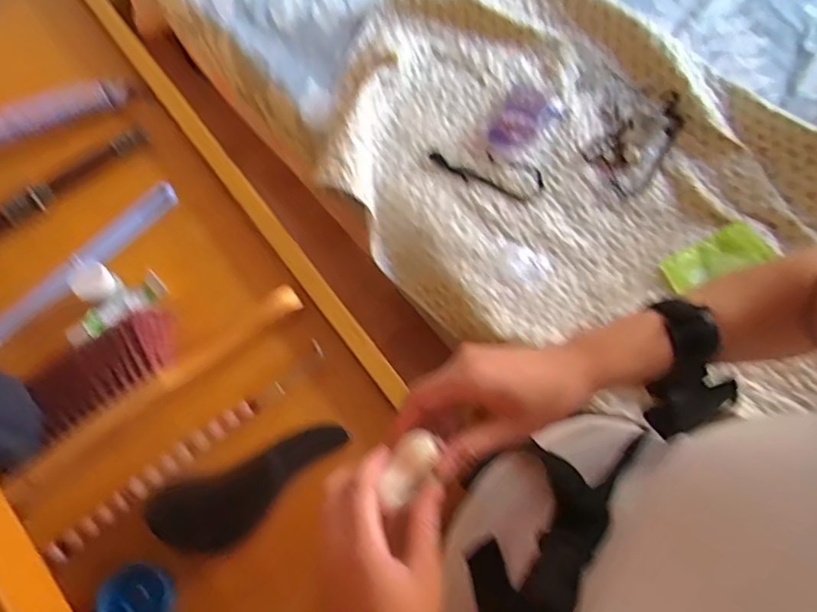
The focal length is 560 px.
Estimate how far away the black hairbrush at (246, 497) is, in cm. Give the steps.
Edges: (145, 522), (350, 438)
True span parallel to the image plane ≈ 19.7 cm
Span in pixels = √((350 - 145)² + (522 - 438)²) = 222 px
Distance = focal length × true span / span in pixels = 560 × 19.7 / 222 = 49.7 cm
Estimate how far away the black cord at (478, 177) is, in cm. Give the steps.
Edges: (431, 151), (543, 190)
True span parallel to the image plane ≈ 22.2 cm
Span in pixels = √((543 - 431)² + (190 - 151)²) = 119 px
Distance = focal length × true span / span in pixels = 560 × 22.2 / 119 = 104.5 cm
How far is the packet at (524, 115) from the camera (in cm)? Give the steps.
Edges: (543, 93), (495, 150)
True span parallel to the image plane ≈ 13.9 cm
Span in pixels = √((543 - 495)² + (150 - 93)²) = 75 px
Distance = focal length × true span / span in pixels = 560 × 13.9 / 75 = 103.8 cm
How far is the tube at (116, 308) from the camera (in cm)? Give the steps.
Edges: (66, 336), (163, 283)
True span parallel to the image plane ≈ 10.8 cm
Span in pixels = √((163 - 66)² + (336 - 283)²) = 111 px
Distance = focal length × true span / span in pixels = 560 × 10.8 / 111 = 54.5 cm
